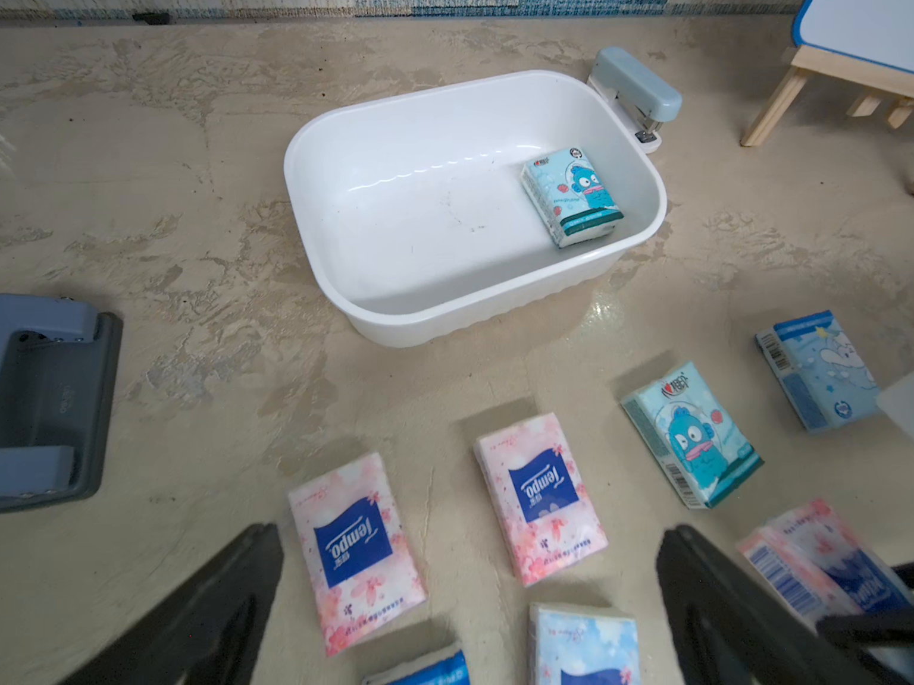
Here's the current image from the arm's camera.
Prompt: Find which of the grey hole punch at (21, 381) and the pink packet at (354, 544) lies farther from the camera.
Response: the grey hole punch

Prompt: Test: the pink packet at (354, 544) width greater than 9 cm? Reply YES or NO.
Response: NO

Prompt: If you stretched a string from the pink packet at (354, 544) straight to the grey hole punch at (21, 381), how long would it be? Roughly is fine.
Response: 21 cm

